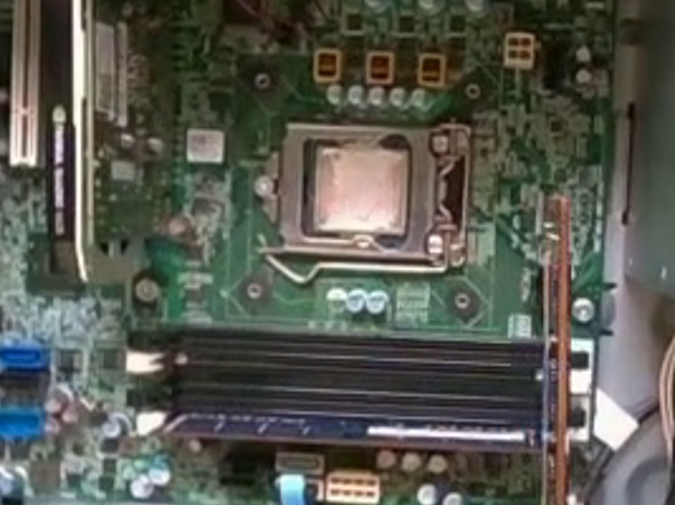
<question>how far away is the square chip socket at (350, 188) from the spot at pixel (299, 61)
I need it in centimeters.</question>
<answer>roughly 4.9 centimeters</answer>
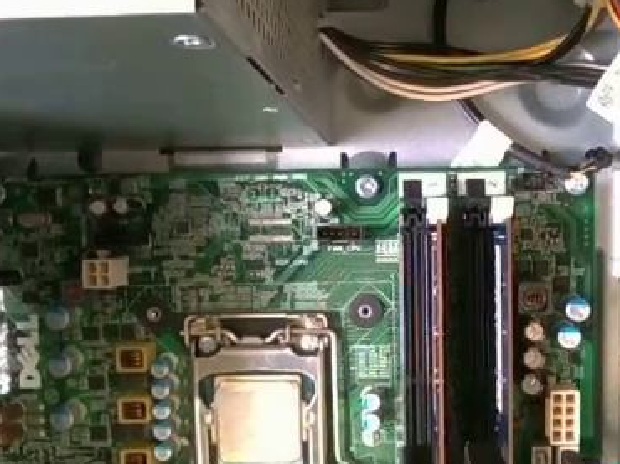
<question>how far away is the spot at pixel (24, 113) from the spot at pixel (98, 119)
I need it in centimeters.</question>
<answer>roughly 1.8 centimeters</answer>
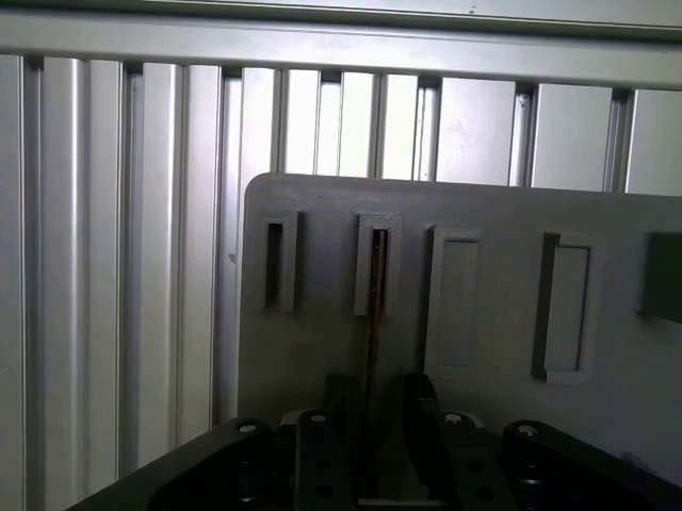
<question>how far away is the spot at pixel (67, 96) from the memory stick at (376, 287)
I need it in centimeters.</question>
<answer>roughly 14.5 centimeters</answer>
